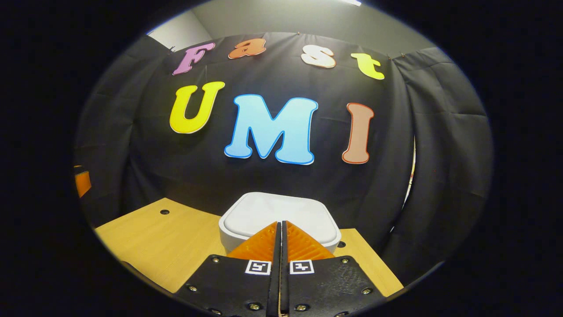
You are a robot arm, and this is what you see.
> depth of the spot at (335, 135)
Approx. 0.536 meters.
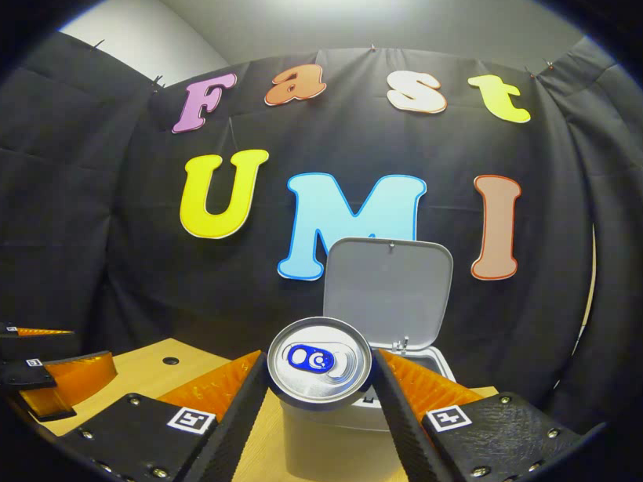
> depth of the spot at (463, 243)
Approx. 0.531 meters.
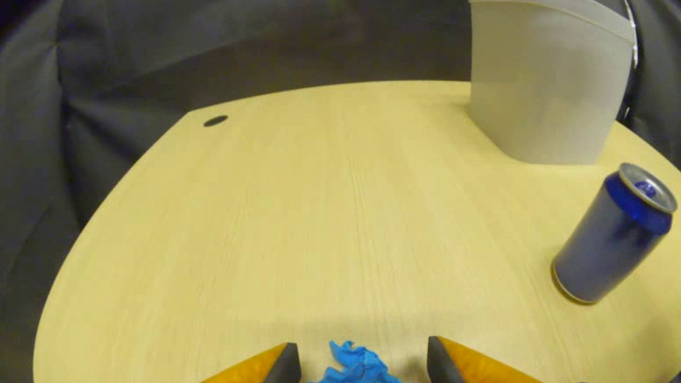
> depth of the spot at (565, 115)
Approx. 0.269 meters.
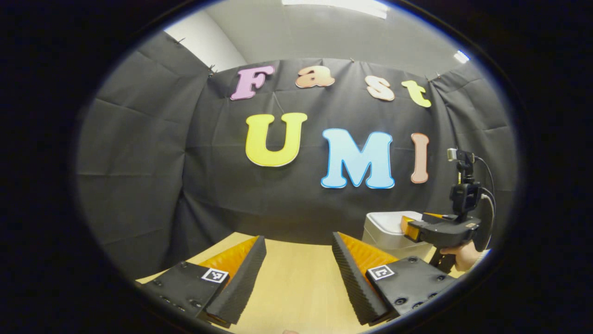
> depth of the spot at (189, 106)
Approx. 0.840 meters.
